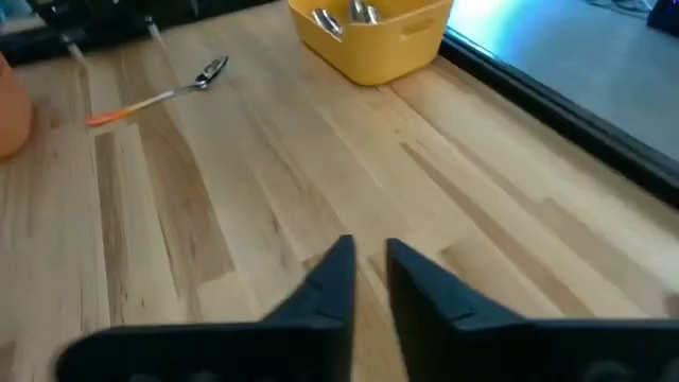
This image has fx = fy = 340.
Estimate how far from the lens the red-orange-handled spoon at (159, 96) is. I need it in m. Maybe 0.407 meters.
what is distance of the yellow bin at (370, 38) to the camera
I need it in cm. Depth: 34.5 centimeters.
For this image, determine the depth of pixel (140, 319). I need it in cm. Pixel (140, 319) sits about 23.3 centimeters away.
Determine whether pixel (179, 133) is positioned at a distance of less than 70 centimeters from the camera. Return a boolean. true
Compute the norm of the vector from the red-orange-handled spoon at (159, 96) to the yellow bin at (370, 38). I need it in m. I get 0.258 meters.
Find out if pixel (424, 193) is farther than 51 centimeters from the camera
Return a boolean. false
